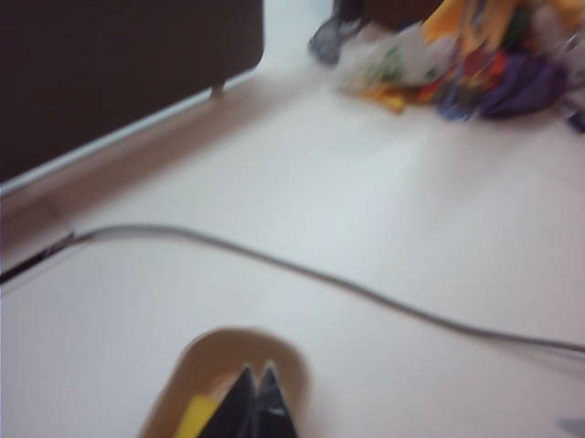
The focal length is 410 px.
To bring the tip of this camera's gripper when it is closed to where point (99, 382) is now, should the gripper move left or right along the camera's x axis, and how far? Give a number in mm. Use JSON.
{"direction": "left", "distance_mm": 171}

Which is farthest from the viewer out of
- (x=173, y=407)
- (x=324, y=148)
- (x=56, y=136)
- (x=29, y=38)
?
(x=324, y=148)

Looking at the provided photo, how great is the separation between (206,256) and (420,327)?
0.24m

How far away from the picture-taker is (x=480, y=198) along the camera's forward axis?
1.814 feet

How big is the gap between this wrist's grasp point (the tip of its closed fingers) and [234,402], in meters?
0.01

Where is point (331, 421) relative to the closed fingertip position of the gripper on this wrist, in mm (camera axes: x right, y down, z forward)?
(36, 135, 263)

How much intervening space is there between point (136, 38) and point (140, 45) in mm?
10

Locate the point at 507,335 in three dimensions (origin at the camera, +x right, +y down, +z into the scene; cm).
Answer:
(20.7, 11.5, 41.7)

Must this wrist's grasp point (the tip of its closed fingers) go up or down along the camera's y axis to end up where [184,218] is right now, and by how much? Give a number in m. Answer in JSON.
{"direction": "up", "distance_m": 0.040}

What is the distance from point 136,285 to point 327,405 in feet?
0.77

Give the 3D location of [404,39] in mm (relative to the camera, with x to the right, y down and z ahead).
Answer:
(156, -272, 626)

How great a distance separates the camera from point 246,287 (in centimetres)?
44.6

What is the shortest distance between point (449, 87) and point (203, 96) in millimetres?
397

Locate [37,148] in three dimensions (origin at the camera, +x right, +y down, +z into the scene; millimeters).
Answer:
(-316, -86, 500)

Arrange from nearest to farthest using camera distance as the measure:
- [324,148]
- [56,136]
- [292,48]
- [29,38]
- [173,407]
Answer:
1. [173,407]
2. [29,38]
3. [56,136]
4. [324,148]
5. [292,48]

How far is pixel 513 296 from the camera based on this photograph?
17.70 inches

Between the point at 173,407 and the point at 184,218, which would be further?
the point at 184,218

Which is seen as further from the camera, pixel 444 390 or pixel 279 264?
pixel 279 264

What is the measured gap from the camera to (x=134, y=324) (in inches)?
16.30

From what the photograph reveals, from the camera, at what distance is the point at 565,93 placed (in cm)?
72.4

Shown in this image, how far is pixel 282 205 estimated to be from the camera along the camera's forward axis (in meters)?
0.53

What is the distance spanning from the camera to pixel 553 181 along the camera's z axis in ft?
1.91

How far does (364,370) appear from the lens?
0.39 metres

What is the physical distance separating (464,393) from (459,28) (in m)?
0.52

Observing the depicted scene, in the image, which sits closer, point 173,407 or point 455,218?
point 173,407

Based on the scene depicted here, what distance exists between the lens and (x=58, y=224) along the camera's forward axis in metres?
0.50

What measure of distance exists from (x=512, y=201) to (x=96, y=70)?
54.7 centimetres
